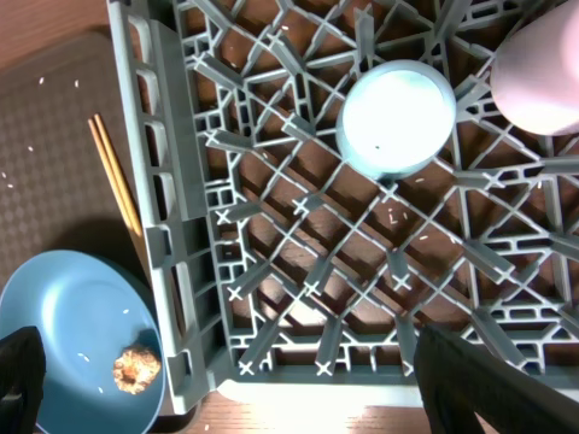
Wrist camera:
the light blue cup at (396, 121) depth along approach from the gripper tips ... 0.138 metres
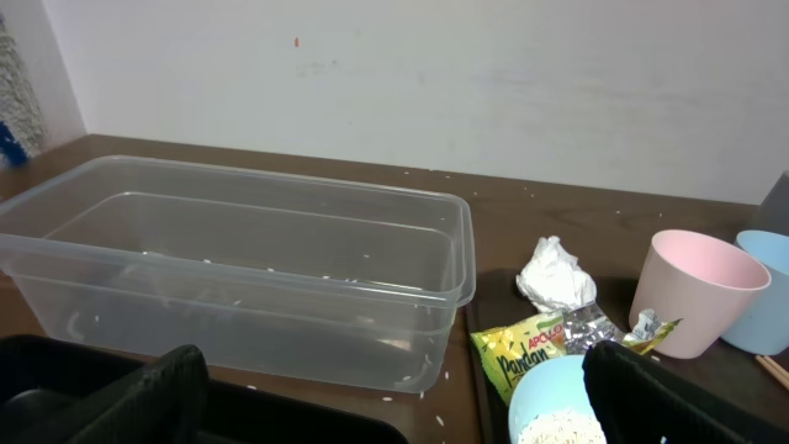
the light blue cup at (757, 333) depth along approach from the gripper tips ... 0.175 metres
